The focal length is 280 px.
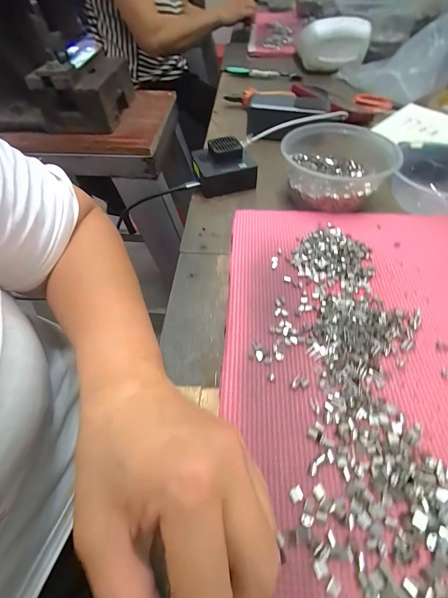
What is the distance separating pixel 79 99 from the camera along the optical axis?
55.6 centimetres

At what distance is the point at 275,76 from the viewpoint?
684mm

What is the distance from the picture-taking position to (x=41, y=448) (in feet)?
0.759

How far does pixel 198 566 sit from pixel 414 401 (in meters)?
0.191

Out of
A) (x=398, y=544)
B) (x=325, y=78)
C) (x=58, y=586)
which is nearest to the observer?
(x=398, y=544)

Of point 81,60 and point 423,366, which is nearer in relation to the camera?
point 423,366

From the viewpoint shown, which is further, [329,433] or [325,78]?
[325,78]

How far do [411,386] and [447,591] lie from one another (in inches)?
4.50

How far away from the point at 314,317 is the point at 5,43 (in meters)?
0.734

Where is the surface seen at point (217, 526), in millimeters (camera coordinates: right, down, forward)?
(-2, 84, 105)

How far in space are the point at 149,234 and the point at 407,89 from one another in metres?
0.652

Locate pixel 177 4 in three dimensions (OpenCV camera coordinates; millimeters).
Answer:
(-146, -922, 884)

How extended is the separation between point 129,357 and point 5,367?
8.0 centimetres

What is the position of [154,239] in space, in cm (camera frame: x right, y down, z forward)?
(-18.5, -15.9, 75.3)

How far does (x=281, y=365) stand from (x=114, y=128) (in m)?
0.608

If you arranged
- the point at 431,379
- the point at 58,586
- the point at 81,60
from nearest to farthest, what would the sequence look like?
the point at 431,379
the point at 58,586
the point at 81,60

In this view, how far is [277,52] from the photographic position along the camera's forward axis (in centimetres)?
79.1

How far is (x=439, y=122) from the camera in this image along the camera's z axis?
1.564ft

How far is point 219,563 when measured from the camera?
0.100 metres

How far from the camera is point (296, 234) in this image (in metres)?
0.317

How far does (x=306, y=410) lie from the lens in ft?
0.682

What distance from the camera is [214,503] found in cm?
10.7

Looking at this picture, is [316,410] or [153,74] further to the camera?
[153,74]
